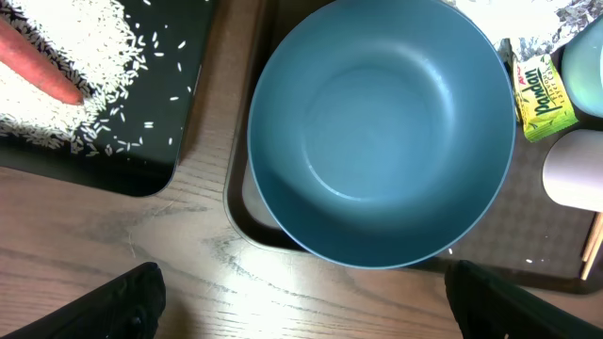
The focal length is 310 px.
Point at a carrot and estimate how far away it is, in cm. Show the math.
Location: (22, 56)
Edges: (24, 78), (44, 57)
Size in the image = sqrt((44 - 24)**2 + (78 - 57)**2) = 29 px
Real size ~ 2.0 cm
Depth = focal length * real size / size in the image = 310 * 2.0 / 29 = 21.4 cm
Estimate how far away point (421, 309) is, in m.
0.310
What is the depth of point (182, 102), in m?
0.245
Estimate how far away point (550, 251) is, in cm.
31.3
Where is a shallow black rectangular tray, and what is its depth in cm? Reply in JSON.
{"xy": [133, 173], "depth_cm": 24.9}
